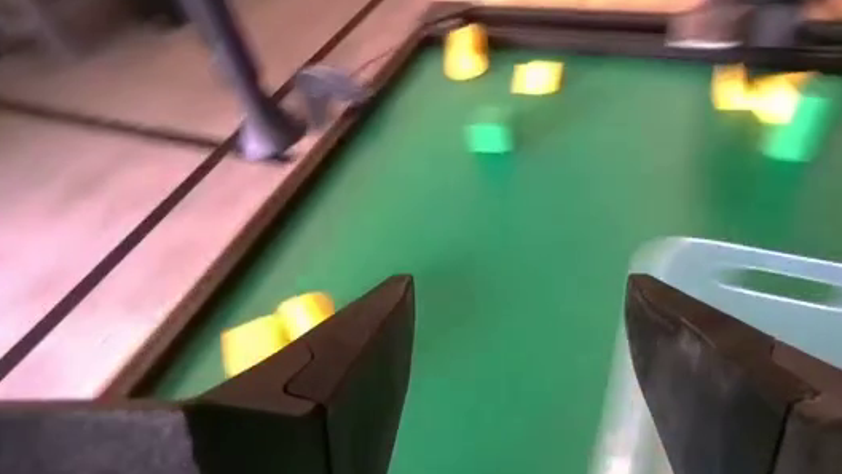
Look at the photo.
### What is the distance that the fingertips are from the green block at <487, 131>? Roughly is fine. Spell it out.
Thirty-five centimetres.

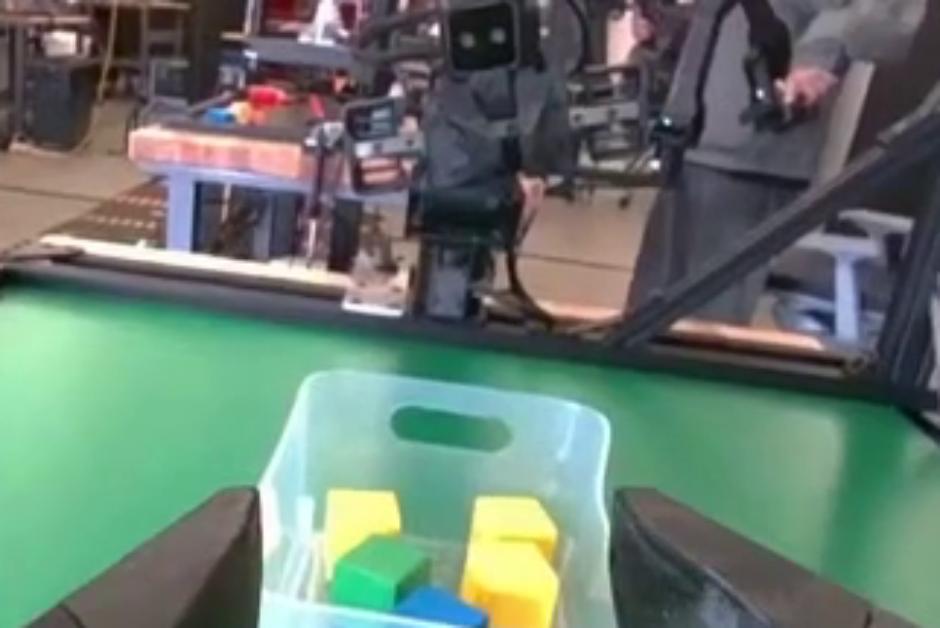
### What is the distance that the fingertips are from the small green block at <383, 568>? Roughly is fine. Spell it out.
Twenty-seven centimetres.

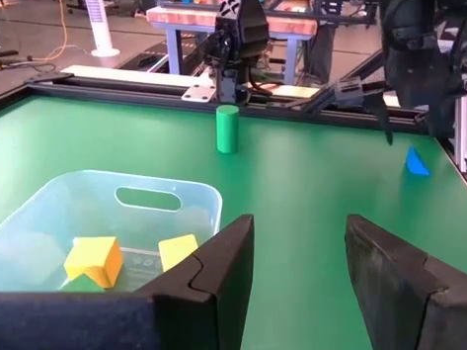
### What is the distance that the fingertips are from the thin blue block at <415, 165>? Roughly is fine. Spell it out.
Thirty-eight centimetres.

